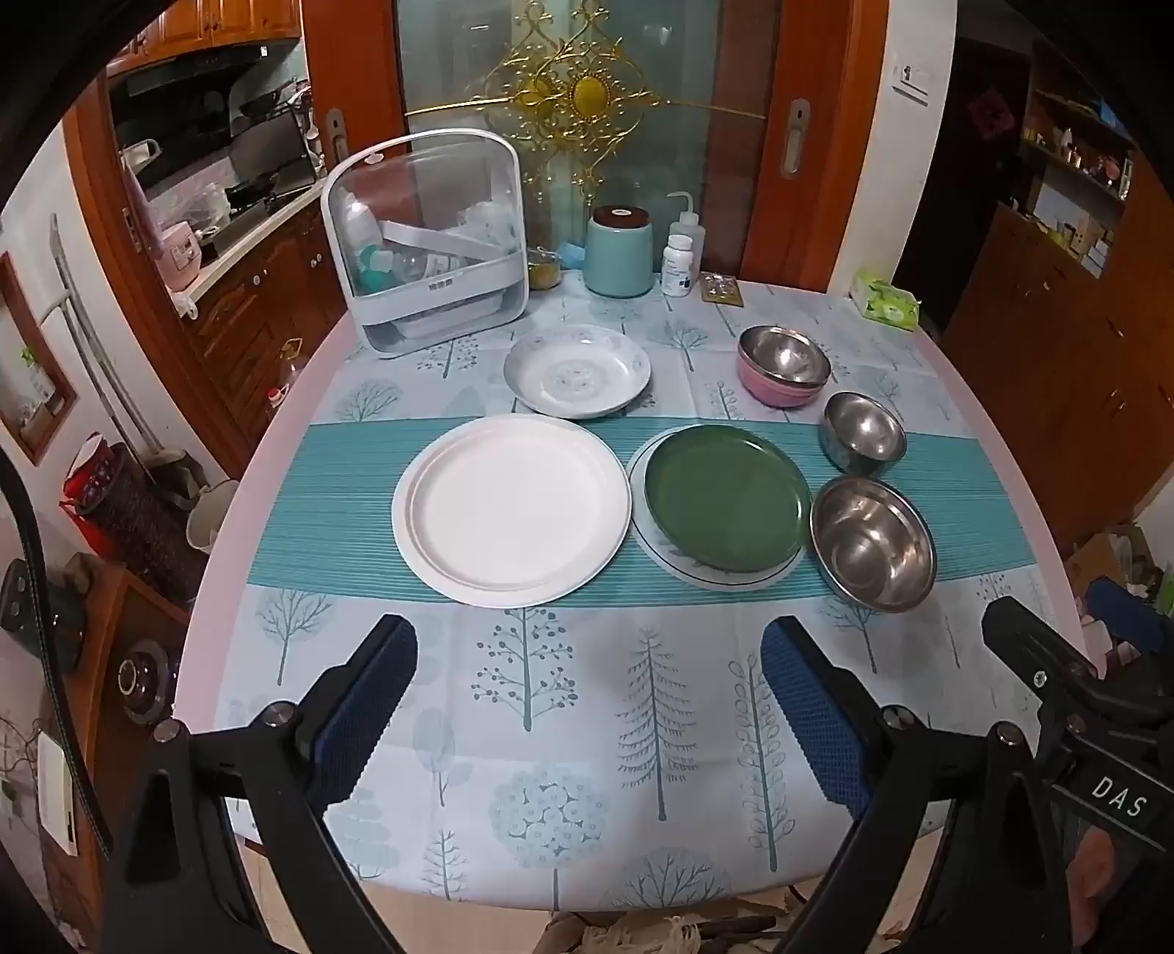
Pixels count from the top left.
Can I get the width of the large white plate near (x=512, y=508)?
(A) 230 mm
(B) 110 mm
A
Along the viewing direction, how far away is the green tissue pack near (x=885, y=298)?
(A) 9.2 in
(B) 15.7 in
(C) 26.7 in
C
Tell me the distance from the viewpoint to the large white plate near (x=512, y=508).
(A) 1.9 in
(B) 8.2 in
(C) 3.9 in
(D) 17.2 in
D
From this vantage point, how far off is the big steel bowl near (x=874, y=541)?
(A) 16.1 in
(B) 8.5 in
A
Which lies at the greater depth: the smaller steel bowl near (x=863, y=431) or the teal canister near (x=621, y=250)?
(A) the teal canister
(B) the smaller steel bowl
A
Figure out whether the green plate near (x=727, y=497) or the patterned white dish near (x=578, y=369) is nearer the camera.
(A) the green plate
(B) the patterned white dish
A
